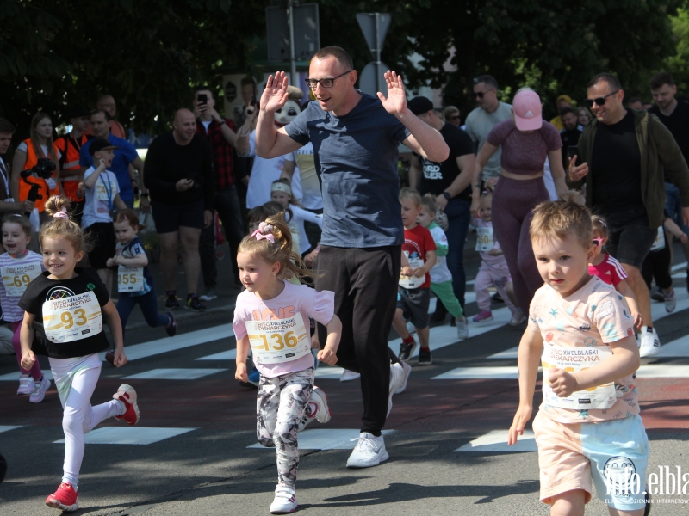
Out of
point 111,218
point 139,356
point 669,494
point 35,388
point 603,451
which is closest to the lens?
point 603,451

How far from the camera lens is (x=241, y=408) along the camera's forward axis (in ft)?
46.2

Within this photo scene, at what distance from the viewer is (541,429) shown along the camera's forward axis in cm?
753

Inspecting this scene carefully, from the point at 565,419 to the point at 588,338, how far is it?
31cm

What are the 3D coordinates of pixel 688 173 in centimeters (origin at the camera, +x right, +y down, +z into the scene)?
(264, -65, 1581)

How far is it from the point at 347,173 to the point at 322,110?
0.40 meters

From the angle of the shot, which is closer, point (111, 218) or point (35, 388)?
point (35, 388)

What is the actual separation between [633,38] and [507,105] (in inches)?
1149

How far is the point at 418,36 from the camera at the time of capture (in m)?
52.9

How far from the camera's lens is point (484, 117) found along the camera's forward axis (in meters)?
23.8

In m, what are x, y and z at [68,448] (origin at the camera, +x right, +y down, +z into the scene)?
(-1.34, 0.92, 9.97)

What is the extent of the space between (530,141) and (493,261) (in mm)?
4922

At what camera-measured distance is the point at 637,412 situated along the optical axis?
751 cm

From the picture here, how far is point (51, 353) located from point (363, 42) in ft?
82.5

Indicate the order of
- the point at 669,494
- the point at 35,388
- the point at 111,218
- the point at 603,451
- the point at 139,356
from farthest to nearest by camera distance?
the point at 111,218 > the point at 139,356 > the point at 35,388 > the point at 669,494 > the point at 603,451

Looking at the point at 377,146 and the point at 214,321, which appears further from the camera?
the point at 214,321

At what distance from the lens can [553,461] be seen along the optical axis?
7366 mm

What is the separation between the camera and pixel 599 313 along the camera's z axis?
736 centimetres

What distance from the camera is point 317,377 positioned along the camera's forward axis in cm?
1607

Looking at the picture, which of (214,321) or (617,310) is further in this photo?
(214,321)

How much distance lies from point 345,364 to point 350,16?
2226 cm

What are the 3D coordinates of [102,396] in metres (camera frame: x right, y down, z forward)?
(-1.79, 1.02, 15.20)

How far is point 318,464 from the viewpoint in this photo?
429 inches
